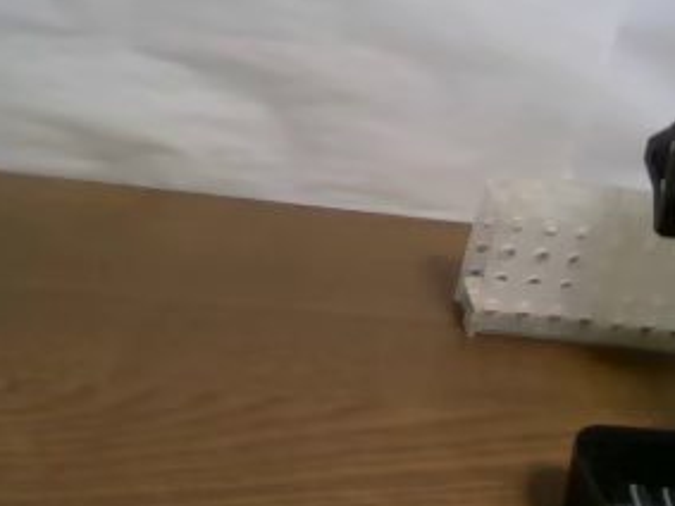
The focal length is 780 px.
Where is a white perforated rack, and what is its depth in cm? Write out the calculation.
Location: (573, 278)
Edge pixels: (599, 341), (614, 189)
Span in the image = √((614 - 599)² + (341 - 189)²) = 153 px
Real span ≈ 10.0 cm
Depth = focal length × real span / span in the image = 780 × 10.0 / 153 = 51.0 cm
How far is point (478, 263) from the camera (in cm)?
49.3
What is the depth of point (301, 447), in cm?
38.7
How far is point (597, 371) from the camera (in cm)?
49.7
